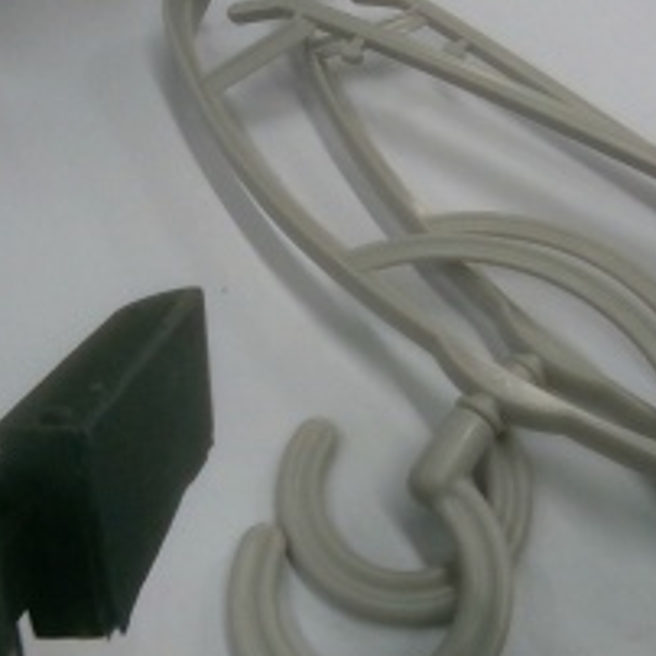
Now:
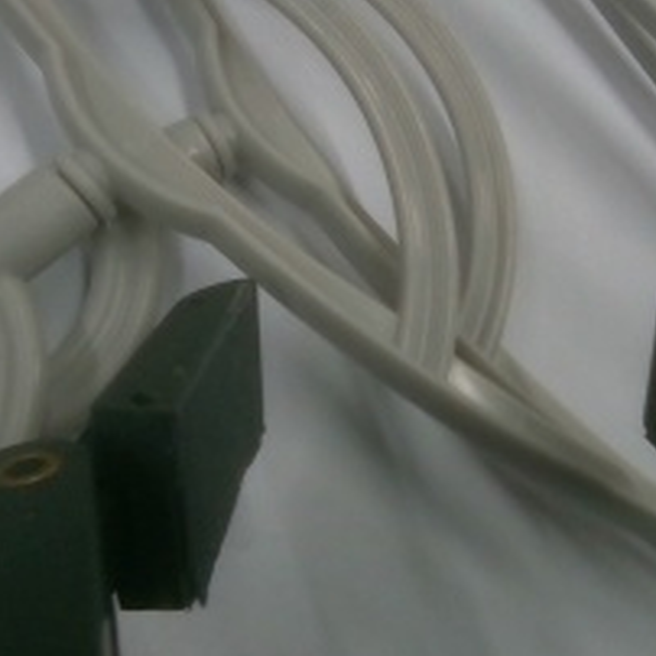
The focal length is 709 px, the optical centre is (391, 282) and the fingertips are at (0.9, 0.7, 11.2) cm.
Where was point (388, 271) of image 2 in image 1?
out of view
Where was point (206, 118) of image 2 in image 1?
[520, 357]
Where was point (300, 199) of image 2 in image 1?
[591, 397]
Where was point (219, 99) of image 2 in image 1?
[524, 343]
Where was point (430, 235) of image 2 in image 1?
out of view
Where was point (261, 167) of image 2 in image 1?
[562, 381]
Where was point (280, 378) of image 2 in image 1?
[618, 519]
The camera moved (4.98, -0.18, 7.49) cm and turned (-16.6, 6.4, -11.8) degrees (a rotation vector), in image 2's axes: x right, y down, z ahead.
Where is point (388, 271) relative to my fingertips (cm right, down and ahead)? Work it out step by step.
Match in image 1: out of view, so can't triangulate
Depth ~ 13.5 cm
Right of the camera = (x - centre x) * depth / focal length = (388 - 391) * 13.5 / 709 = -0.1 cm
Down from the camera = (y - centre y) * depth / focal length = (271 - 282) * 13.5 / 709 = -0.2 cm
From the fingertips = (right, down, depth) - fingertips = (-0.1, -0.2, 13.5) - (0.9, 0.7, 11.2) = (-1.0, -0.9, 2.3) cm
Between the fingers? no
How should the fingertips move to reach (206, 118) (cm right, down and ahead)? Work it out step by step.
Match in image 1: (520, 357)
Lens distortion: small
Corrected for the turn = (520, 357) rotated by (16.6, -6.4, 11.8) degrees = (443, 168)
Parallax in x = 443 - 206 = 237 px
Pixels from centre = 443 - 391 = 52 px
Depth = (focal length * move right - pixels from centre * move ahead) / parallax = (709 * 4.98 - 52 * 7.49) / 237 = (3530.82 - 389.48) / 237 = 3141.34 / 237 = 13.3 cm
Right of the camera = (x - centre x) * depth / focal length = (206 - 391) * 13.3 / 709 = -3.5 cm
Down from the camera = (y - centre y) * depth / focal length = (118 - 282) * 13.3 / 709 = -3.1 cm
From the fingertips = (right, down, depth) - fingertips = (-3.5, -3.1, 13.3) - (0.9, 0.7, 11.2) = (-4.4, -3.8, 2.1) cm
Between the fingers? no
